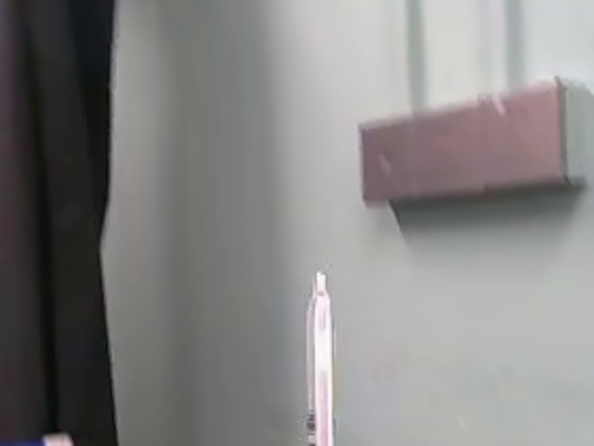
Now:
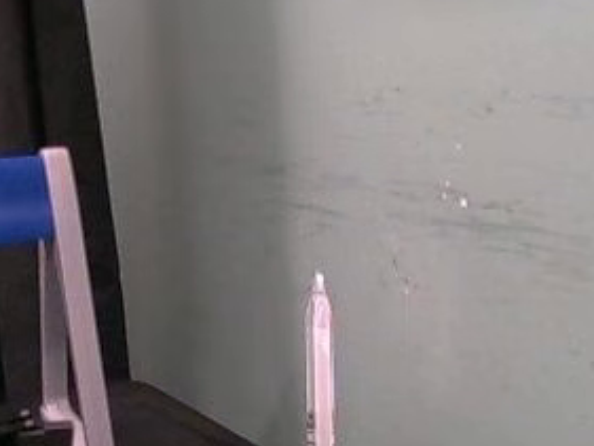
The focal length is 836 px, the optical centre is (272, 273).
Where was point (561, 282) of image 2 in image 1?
out of view
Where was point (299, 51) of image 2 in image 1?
[307, 308]
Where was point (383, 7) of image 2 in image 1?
[387, 277]
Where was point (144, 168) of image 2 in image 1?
[155, 399]
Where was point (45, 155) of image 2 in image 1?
out of view
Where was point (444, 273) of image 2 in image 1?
out of view
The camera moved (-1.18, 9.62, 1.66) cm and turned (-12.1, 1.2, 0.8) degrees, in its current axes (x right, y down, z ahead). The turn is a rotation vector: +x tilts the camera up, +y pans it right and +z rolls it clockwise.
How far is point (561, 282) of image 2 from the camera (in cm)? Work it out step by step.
Same point in image 1: out of view, so can't triangulate
Depth by eye ≈ 77.7 cm
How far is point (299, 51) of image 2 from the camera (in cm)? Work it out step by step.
Same point in image 1: (307, 308)
Lens distortion: small
With the camera's turn undone = (307, 308) rotated by (12.1, -1.2, -0.8) degrees = (289, 130)
Shift in y = 130 − 51 = 79 px
Pixels from centre = 130 − 273 = -143 px
Depth = (focal length × move down − pixels from centre × move ahead) / shift = (836 × 9.62 − (-143) × 1.66) / 79 = (8042.32 − (-237.38)) / 79 = 8279.7 / 79 = 104.8 cm
